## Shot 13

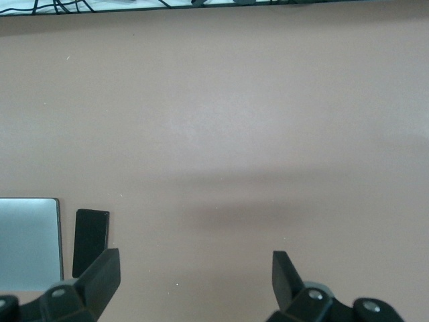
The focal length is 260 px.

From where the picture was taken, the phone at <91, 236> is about 57 cm away.
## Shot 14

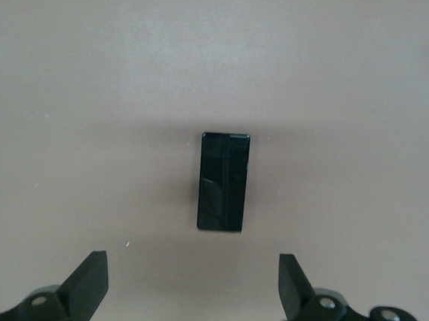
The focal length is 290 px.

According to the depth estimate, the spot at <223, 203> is 46 cm from the camera.
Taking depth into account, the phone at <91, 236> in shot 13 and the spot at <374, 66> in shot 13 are 70 cm apart.
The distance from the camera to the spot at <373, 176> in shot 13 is 54 cm.
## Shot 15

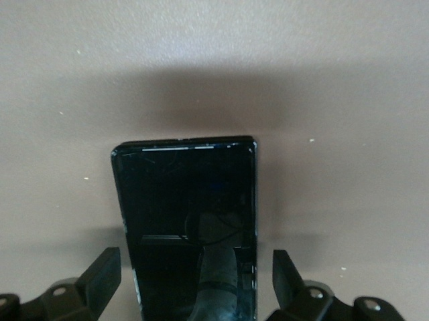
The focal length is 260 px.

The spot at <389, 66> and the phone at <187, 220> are 12 cm apart.
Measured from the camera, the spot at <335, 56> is 12 cm away.
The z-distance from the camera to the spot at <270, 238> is 15 cm.
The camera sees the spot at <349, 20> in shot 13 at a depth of 52 cm.
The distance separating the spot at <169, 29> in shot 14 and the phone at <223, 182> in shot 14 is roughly 24 cm.
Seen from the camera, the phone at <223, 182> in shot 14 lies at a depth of 45 cm.
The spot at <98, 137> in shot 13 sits 56 cm from the camera.
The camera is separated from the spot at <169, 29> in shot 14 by 40 cm.
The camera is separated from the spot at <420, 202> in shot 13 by 54 cm.
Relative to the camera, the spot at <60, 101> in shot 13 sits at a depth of 56 cm.
